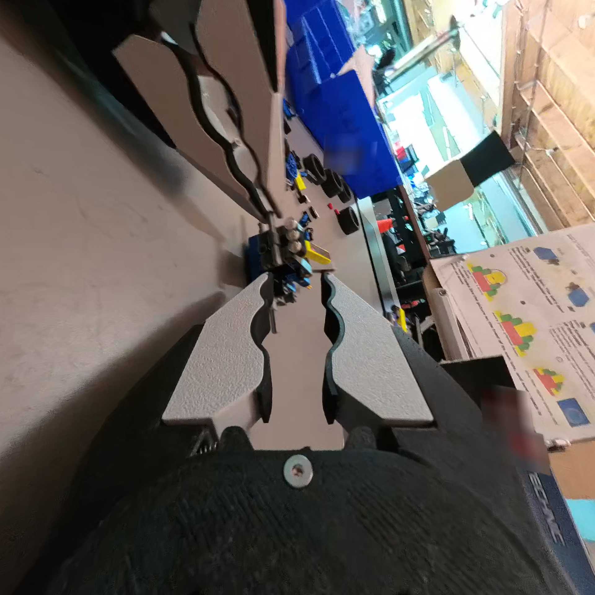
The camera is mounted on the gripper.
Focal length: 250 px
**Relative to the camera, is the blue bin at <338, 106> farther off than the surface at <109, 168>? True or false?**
true

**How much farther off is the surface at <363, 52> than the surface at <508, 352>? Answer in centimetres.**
12 cm

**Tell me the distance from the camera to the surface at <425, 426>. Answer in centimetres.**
6 cm

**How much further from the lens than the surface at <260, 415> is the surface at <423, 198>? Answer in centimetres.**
324 cm

